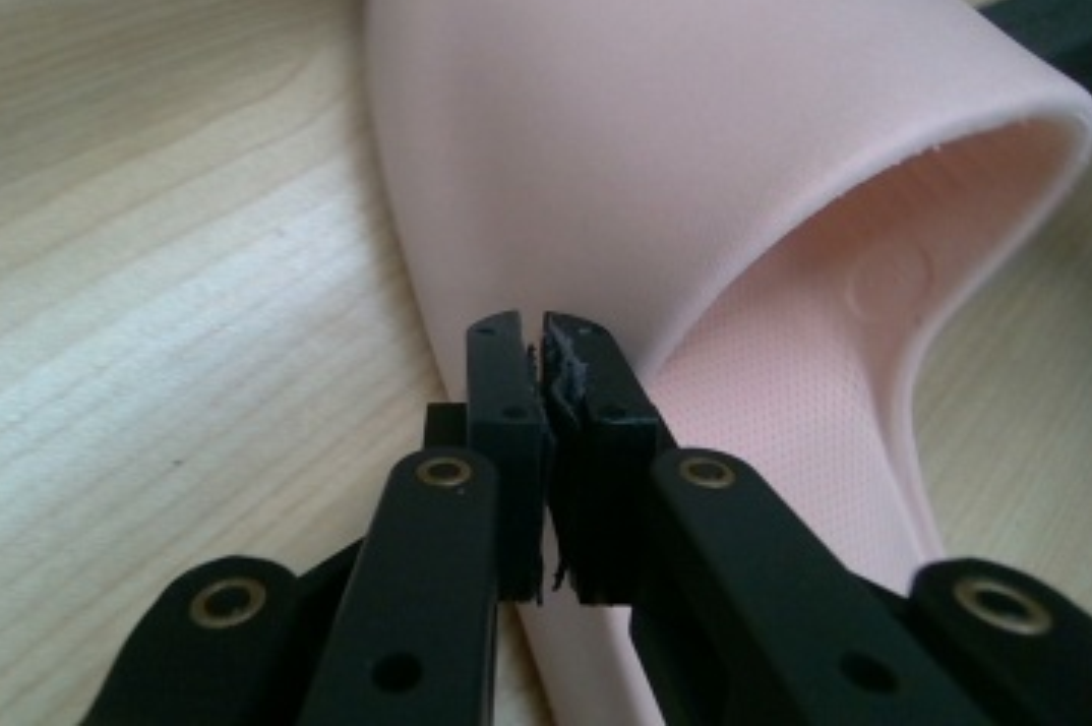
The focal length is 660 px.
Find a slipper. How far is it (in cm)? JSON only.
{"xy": [724, 242], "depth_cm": 8.5}
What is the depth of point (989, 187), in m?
0.120
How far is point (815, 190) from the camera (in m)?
0.087
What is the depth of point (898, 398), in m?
0.168
